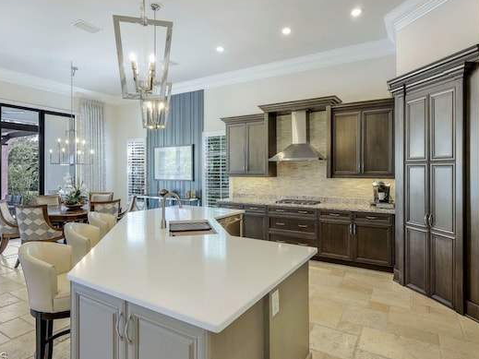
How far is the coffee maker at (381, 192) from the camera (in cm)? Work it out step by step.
Endpoints: (381, 181), (381, 203)
True size ~ 34.2 cm
Size in pixels = 203 - 181 = 22 px
Focal length ~ 300 px
Depth = focal length * true size / size in pixels = 300 * 34.2 / 22 = 466.4 cm
